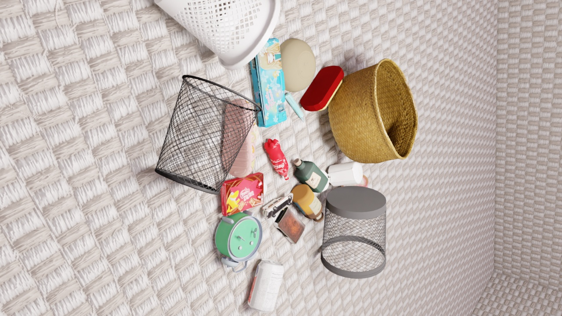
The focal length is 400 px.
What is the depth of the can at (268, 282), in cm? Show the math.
Edges: (273, 261), (258, 310)
Physical size ≈ 14.7 cm
Size in the image = √((273 - 258)² + (310 - 261)²) = 51 px
Distance = focal length · physical size / size in the image = 400 · 14.7 / 51 = 115.3 cm
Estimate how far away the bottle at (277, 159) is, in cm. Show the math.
Edges: (268, 138), (288, 179)
Physical size ≈ 13.0 cm
Size in the image = √((288 - 268)² + (179 - 138)²) = 46 px
Distance = focal length · physical size / size in the image = 400 · 13.0 / 46 = 113.0 cm
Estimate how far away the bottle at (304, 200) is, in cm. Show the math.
Edges: (295, 186), (321, 220)
Physical size ≈ 13.8 cm
Size in the image = √((321 - 295)² + (220 - 186)²) = 43 px
Distance = focal length · physical size / size in the image = 400 · 13.8 / 43 = 128.4 cm
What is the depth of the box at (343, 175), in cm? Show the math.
Edges: (327, 174), (363, 174)
Physical size ≈ 11.9 cm
Size in the image = 363 - 327 = 36 px
Distance = focal length · physical size / size in the image = 400 · 11.9 / 36 = 132.2 cm
